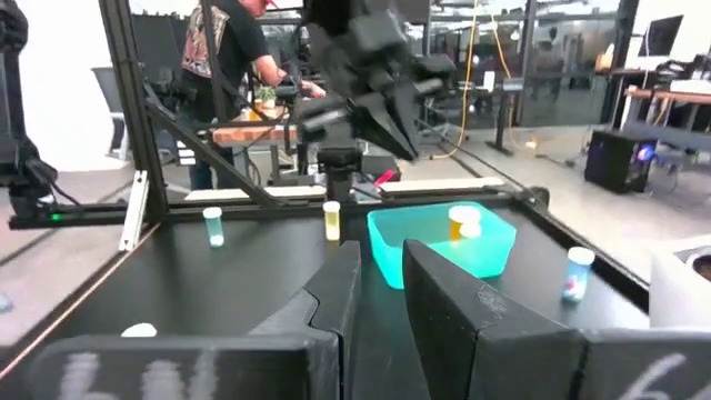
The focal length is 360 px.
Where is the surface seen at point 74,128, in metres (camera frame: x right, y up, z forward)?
(-2.762, 0.683, 3.563)

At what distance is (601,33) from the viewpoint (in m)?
4.353

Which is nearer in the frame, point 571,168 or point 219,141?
point 219,141

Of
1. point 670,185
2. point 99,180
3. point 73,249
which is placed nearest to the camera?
point 73,249

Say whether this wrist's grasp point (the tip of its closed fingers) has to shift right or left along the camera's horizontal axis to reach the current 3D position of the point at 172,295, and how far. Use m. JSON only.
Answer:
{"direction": "left", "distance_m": 0.252}

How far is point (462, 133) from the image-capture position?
14.213ft

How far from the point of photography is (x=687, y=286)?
25.1cm

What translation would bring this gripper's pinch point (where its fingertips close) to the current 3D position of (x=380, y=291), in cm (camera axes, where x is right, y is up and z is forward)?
(2.5, -10.5, 36.9)

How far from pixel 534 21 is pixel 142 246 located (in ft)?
16.360

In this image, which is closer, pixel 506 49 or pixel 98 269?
pixel 98 269

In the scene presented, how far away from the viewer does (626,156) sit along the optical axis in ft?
9.331

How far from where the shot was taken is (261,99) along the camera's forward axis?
205.6cm

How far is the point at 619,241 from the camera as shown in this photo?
2.219 m

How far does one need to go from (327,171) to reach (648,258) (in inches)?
86.62

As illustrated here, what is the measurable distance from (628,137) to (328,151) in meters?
3.106

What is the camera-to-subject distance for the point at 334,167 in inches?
27.58

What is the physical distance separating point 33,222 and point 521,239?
0.905m

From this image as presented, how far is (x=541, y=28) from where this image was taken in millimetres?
4349

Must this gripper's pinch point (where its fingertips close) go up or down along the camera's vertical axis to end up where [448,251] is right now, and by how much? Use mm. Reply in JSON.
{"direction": "down", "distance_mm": 51}

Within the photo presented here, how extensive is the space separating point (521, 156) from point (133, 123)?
419.3 cm

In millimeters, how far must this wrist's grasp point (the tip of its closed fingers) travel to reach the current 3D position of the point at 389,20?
298

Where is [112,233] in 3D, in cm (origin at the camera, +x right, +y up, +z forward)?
(-46.3, -7.0, 69.2)

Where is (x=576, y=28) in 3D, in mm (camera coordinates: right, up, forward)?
(2684, 2039, 4342)

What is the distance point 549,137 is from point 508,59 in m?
1.100

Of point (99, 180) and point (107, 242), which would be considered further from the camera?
point (99, 180)

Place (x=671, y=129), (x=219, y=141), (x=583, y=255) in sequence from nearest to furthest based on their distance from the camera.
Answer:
(x=583, y=255) < (x=219, y=141) < (x=671, y=129)

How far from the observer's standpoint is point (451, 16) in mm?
4320
